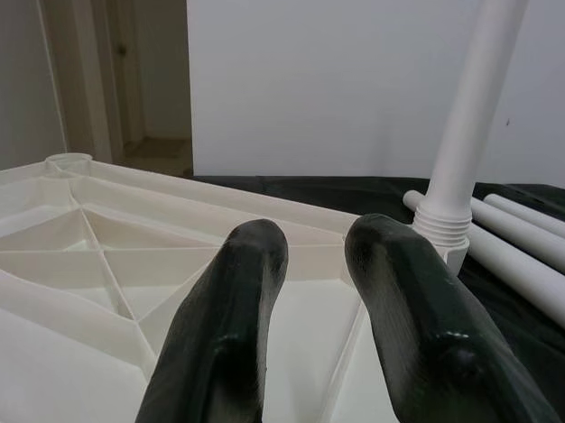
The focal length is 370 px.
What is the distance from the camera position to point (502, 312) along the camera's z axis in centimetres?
32.7

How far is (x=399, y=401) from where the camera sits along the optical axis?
6.8 centimetres

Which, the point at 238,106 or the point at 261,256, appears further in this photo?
the point at 238,106

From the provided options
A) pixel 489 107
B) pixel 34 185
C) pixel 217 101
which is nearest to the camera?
pixel 489 107

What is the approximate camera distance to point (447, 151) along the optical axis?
0.877ft

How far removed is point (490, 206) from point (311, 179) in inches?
10.34

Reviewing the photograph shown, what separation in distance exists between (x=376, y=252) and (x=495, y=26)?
0.757 ft

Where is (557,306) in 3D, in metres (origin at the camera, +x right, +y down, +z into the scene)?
(0.244, 0.084, 0.316)

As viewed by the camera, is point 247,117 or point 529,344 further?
point 247,117

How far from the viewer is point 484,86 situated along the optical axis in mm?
244

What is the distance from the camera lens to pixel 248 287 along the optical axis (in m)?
0.064

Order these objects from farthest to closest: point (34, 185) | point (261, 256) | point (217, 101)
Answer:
point (217, 101) → point (34, 185) → point (261, 256)

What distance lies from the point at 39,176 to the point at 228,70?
0.283m

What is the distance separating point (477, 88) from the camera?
245 millimetres

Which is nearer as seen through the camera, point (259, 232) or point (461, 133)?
point (259, 232)

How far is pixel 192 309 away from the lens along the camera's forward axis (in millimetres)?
64

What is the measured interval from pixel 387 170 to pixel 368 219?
1.752ft

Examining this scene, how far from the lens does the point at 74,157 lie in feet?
1.349

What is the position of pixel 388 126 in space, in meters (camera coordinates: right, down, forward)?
(0.170, -0.135, 0.576)

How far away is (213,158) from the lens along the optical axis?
56.8 centimetres

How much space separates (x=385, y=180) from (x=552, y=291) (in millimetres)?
321

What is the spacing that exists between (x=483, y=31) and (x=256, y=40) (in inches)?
13.91

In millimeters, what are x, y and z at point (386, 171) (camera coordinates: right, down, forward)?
(173, -66, 600)
